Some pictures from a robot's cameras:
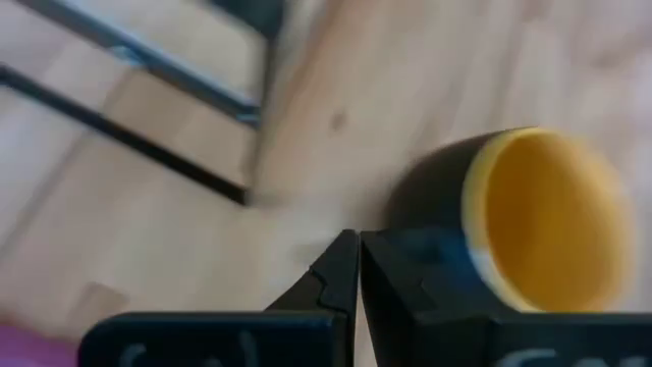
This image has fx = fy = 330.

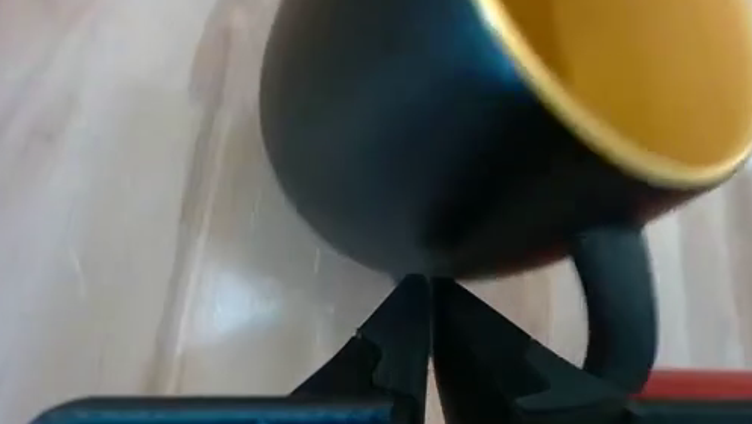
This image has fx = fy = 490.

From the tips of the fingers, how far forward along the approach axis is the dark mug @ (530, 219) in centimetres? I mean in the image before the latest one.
6 cm

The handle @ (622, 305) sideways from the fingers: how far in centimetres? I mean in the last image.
right: 3 cm

